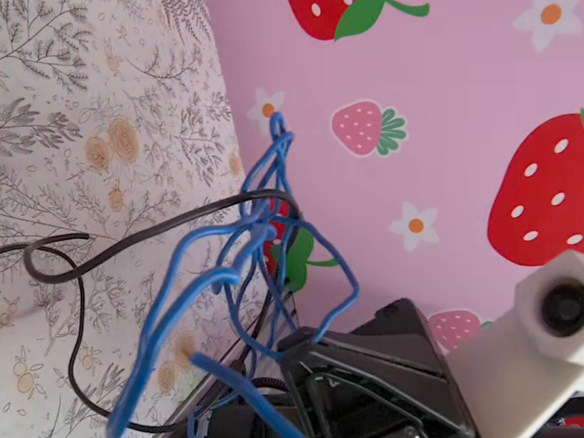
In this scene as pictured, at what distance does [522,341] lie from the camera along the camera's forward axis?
21.9 centimetres

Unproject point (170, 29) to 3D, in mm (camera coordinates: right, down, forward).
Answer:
(-140, -195, 536)

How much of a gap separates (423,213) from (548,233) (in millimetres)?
142

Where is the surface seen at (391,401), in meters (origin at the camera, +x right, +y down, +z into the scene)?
(0.038, 0.069, 0.194)

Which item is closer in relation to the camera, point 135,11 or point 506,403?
point 506,403

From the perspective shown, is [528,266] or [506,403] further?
[528,266]

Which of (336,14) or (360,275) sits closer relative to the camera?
(336,14)

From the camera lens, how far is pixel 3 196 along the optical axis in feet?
0.988

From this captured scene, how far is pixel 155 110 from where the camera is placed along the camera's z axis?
1.593 ft

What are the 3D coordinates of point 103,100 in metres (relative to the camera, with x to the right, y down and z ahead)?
(-0.168, -0.096, 0.411)

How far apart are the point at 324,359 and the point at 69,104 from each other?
0.994 feet

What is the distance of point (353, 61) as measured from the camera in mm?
654

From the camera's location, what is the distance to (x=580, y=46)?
0.584 meters

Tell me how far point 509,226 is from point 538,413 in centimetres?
47.2

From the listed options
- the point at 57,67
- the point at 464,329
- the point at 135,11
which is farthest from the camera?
the point at 464,329

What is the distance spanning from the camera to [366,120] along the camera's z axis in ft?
2.187

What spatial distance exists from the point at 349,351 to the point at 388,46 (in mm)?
521

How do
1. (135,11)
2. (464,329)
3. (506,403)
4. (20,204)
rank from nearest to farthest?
(506,403) < (20,204) < (135,11) < (464,329)

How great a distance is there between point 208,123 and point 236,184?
0.087m

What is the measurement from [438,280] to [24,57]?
557 mm

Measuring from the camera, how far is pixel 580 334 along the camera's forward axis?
18.8 cm

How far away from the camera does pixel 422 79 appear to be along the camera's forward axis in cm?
63.6

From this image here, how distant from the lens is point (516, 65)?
605mm
